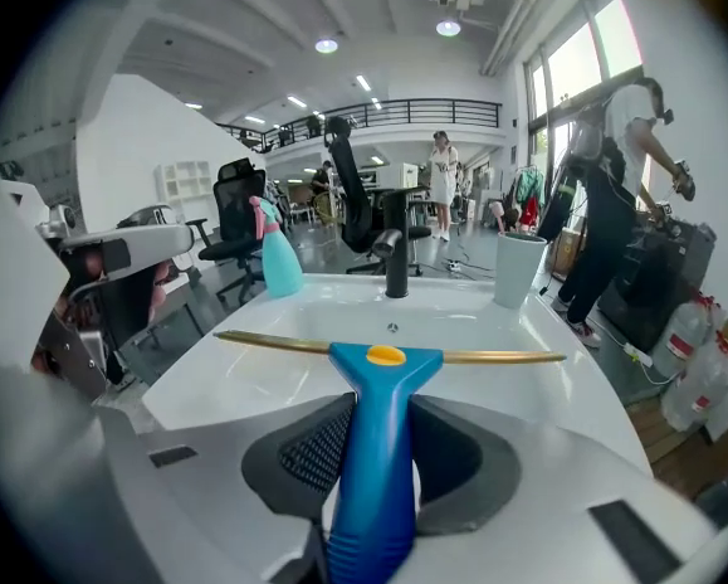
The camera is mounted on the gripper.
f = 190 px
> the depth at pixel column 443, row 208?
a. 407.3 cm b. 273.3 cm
b. 273.3 cm
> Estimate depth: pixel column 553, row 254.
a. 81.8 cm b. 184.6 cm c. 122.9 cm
b. 184.6 cm
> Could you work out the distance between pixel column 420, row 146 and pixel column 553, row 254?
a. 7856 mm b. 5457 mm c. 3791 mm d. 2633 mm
b. 5457 mm
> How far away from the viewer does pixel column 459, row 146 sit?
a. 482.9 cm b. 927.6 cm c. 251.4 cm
a. 482.9 cm
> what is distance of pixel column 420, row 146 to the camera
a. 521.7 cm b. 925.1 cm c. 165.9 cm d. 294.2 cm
a. 521.7 cm
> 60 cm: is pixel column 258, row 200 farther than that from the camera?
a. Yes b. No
b. No
